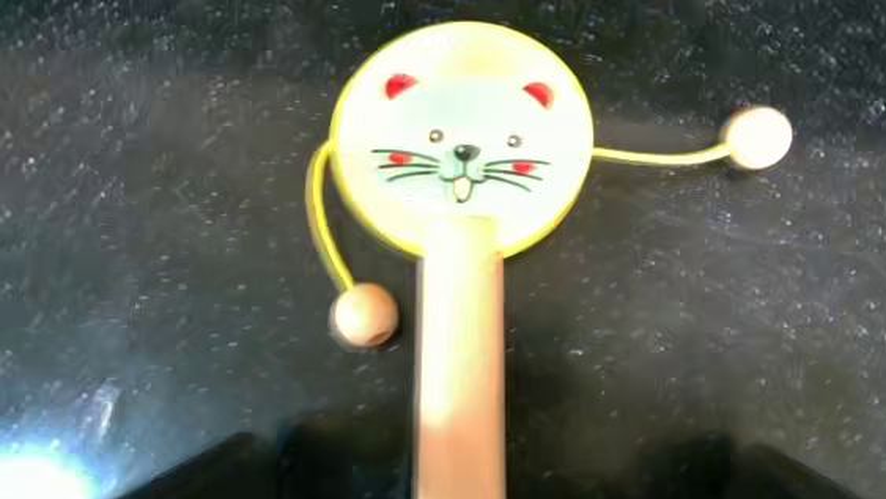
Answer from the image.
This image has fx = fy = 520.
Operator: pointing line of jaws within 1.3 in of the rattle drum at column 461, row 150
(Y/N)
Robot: N.
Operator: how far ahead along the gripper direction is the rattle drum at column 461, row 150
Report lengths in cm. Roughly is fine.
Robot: 2 cm.
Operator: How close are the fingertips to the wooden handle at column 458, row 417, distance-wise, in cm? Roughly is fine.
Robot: 2 cm.
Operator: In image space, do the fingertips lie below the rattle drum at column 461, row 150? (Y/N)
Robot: Y.
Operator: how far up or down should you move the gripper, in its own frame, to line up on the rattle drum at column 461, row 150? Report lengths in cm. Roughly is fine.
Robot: Up by 5 cm.
